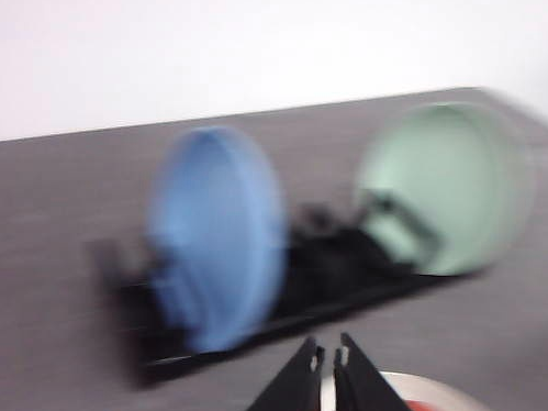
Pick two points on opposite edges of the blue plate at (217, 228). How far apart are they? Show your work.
Actual size ≈ 19.5 cm
Opposite edges: (210, 128), (225, 350)
Size in the image = √((225 - 210)² + (350 - 128)²) = 223 px
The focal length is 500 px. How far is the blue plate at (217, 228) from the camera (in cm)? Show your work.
Distance = focal length × actual size / size in the image = 500 × 19.5 / 223 = 43.7 cm
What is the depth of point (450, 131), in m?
0.59
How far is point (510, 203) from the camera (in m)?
0.51
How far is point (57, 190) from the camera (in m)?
0.64
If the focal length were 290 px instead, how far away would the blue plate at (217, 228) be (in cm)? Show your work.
Distance = focal length × actual size / size in the image = 290 × 19.5 / 223 = 25.4 cm
